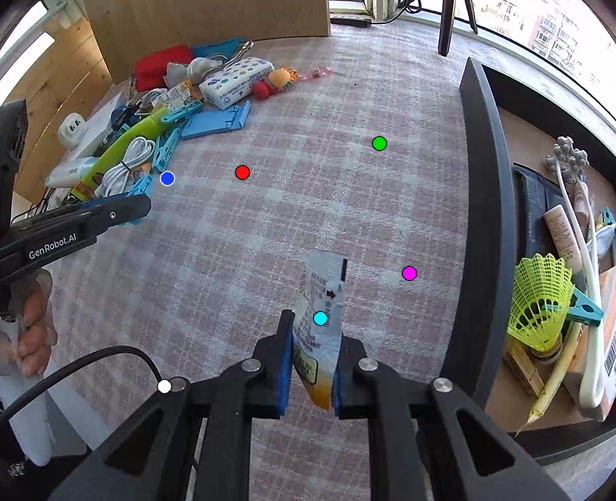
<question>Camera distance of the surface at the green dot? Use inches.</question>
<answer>About 7.3 in</answer>
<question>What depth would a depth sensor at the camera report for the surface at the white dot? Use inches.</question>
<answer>About 2.4 in</answer>
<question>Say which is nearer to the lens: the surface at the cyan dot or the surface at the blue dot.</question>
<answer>The surface at the cyan dot</answer>
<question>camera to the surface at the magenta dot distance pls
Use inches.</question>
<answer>About 5.9 in</answer>
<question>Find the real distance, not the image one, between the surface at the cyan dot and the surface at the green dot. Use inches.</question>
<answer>About 6.4 in</answer>
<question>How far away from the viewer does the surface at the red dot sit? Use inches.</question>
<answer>About 7.7 in</answer>
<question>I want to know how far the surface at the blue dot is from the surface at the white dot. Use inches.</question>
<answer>About 8.3 in</answer>
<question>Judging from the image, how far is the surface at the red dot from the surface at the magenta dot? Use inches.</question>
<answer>About 5.9 in</answer>
